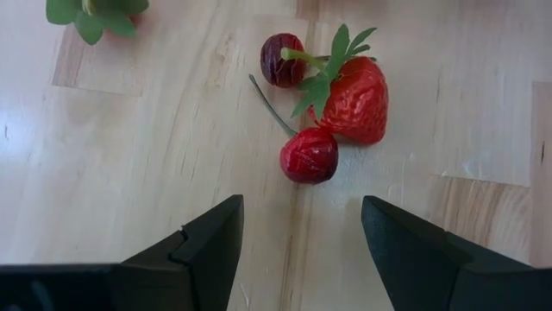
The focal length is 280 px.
Camera-to-strawberry at pixel (354, 86) range? Answer in a sentence.
The strawberry at pixel (354, 86) lies at roughly 3.9 in from the camera.

How much is the distance from the red cherry at pixel (310, 155) to pixel (159, 211)? Answer in a sentence.
The distance from the red cherry at pixel (310, 155) to pixel (159, 211) is 2.7 in.

Depth to the red cherry at pixel (310, 155), please. Answer in a sentence.
Measured from the camera, the red cherry at pixel (310, 155) is 4.2 in away.

Let me check the distance from pixel (216, 116) to the strawberry at pixel (354, 86). Answer in a sentence.
The distance of pixel (216, 116) from the strawberry at pixel (354, 86) is about 2.4 in.

quick q: pixel (300, 71) under 10 in from the cam? Reply YES or NO.
YES.

